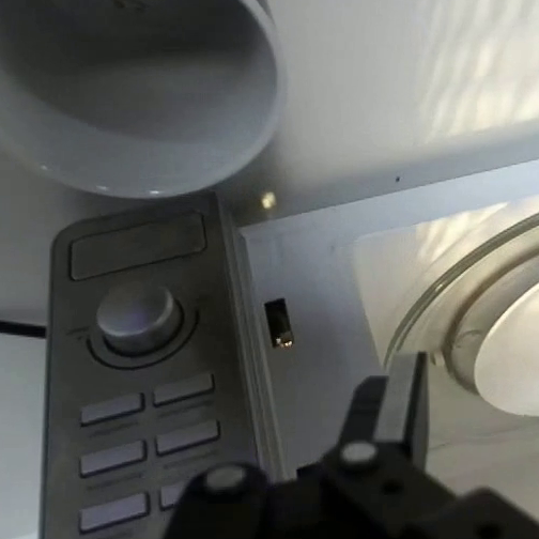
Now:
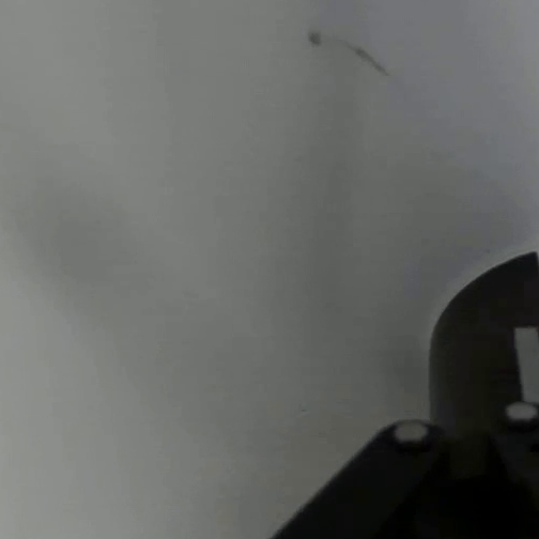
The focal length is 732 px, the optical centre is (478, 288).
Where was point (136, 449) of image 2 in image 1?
out of view
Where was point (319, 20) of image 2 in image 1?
out of view
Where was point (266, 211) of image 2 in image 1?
out of view
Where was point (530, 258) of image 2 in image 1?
out of view
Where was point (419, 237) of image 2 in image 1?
out of view
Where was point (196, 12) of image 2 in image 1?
out of view
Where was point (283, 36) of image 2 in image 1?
out of view
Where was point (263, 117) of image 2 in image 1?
out of view
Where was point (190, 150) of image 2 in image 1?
out of view
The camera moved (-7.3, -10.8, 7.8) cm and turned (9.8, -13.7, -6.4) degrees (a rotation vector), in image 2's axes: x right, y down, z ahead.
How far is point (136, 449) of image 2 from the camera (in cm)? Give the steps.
Same point in image 1: out of view, so can't triangulate
Depth ≈ 26.1 cm
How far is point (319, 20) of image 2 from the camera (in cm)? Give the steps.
Same point in image 1: out of view, so can't triangulate
Depth ≈ 17.0 cm
